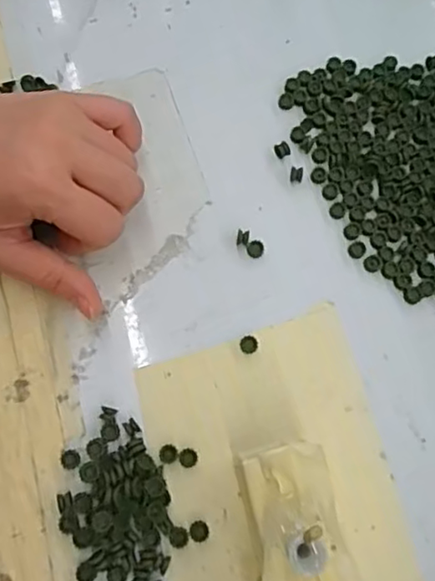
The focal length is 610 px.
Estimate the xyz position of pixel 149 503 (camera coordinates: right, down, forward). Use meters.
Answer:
(-0.031, 0.094, 0.281)

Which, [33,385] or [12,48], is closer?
[33,385]

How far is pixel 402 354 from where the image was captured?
316 millimetres

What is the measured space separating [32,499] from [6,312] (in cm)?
8.9

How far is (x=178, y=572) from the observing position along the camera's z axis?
284 millimetres

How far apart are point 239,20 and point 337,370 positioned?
213 millimetres

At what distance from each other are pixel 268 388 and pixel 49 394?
107 mm

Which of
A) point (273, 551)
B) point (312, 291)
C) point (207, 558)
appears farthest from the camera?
point (312, 291)

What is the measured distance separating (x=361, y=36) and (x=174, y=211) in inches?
6.16

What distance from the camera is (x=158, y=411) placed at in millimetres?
300

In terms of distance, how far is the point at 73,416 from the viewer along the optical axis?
29.8 centimetres

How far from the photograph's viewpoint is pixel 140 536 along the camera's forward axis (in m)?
0.282

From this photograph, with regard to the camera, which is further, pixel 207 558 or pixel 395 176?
pixel 395 176

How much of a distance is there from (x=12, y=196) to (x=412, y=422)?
21.6cm

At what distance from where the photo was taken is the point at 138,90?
346 mm

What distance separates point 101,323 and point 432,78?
0.774 ft

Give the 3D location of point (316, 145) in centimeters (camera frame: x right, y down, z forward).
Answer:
(5.5, -8.1, 33.8)

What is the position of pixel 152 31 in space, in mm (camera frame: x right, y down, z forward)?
(-39, -154, 354)

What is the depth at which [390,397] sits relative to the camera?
0.311m

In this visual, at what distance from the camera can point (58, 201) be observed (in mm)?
266

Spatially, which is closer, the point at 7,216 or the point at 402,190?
the point at 7,216

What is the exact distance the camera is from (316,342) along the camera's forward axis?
31.6cm

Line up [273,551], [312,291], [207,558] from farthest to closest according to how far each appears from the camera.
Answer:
[312,291] > [207,558] > [273,551]
